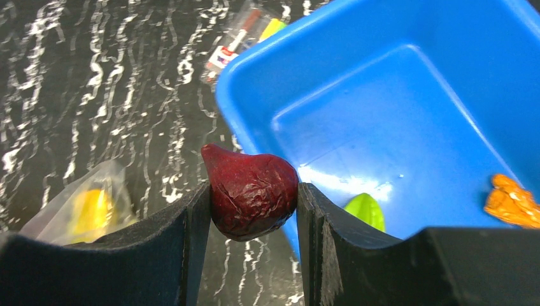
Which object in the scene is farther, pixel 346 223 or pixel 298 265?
pixel 298 265

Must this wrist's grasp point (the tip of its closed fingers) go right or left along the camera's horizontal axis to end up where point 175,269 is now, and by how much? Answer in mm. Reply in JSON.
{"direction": "left", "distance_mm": 20}

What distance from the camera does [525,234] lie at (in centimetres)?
3.4

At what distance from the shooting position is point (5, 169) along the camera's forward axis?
47.1cm

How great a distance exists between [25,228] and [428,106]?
2.108 feet

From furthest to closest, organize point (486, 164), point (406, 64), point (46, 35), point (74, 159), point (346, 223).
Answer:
1. point (46, 35)
2. point (74, 159)
3. point (406, 64)
4. point (486, 164)
5. point (346, 223)

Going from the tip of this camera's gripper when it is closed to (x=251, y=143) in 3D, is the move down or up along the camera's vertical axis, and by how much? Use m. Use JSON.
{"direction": "up", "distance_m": 0.030}

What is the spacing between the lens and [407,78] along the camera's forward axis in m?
0.39

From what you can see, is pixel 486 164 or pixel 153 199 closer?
pixel 486 164

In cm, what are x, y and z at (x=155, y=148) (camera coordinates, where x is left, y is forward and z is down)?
(18.0, 43.2, -1.1)

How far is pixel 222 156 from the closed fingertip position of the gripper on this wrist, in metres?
0.03

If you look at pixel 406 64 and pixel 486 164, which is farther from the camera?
pixel 406 64

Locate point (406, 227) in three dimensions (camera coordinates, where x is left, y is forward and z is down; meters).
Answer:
(-0.174, 0.351, 0.092)

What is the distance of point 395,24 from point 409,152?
16.8 centimetres

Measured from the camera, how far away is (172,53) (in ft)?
1.51

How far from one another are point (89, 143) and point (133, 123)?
84 mm

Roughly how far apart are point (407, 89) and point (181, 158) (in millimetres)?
343

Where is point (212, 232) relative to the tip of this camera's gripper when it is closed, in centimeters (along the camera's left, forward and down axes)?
(7.4, 24.4, 9.2)

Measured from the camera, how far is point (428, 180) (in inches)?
14.07

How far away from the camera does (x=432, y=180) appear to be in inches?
14.04

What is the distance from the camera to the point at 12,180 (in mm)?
465

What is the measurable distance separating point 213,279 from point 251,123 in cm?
22.3

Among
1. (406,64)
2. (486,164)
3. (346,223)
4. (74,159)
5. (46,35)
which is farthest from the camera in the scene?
(46,35)

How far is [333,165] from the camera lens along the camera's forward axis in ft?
1.25

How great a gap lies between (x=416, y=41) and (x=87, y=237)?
54.7 cm

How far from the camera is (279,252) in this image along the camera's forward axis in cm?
37.3

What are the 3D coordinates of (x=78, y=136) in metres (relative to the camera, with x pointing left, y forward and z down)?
(0.323, 0.460, -0.032)
